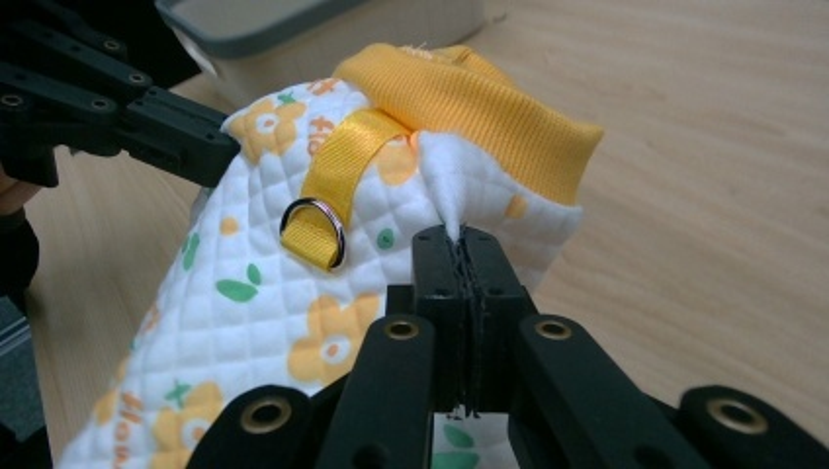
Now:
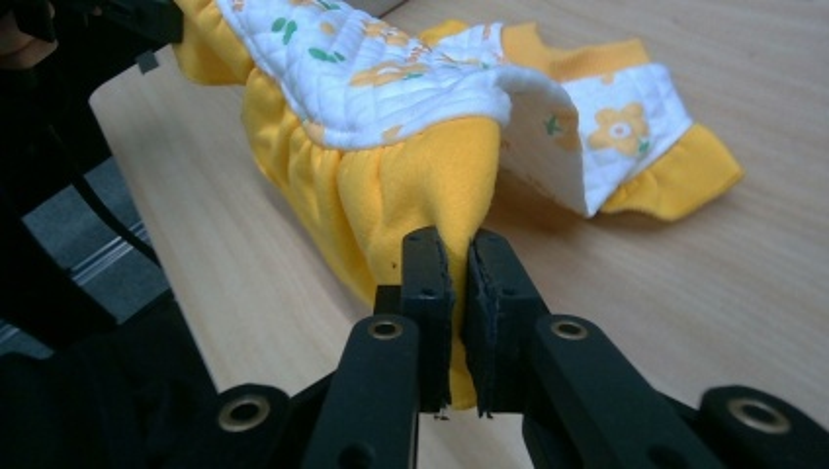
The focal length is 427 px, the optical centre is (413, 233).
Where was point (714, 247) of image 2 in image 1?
hidden
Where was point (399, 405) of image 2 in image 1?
on the gripper
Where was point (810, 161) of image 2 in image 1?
[820, 332]
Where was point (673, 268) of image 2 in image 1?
out of view
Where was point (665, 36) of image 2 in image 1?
[642, 158]
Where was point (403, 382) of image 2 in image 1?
on the gripper
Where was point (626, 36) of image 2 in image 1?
[601, 155]
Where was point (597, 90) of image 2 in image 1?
hidden
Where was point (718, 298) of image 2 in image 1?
out of view
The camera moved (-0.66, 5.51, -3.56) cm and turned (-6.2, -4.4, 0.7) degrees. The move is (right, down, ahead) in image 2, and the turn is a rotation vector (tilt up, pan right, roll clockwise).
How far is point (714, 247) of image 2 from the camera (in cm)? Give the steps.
In image 1: hidden, so can't triangulate
Depth by eye ≈ 18.9 cm
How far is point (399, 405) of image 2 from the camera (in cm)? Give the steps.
In image 1: it moves with the camera, so can't triangulate
Depth by eye ≈ 5.4 cm
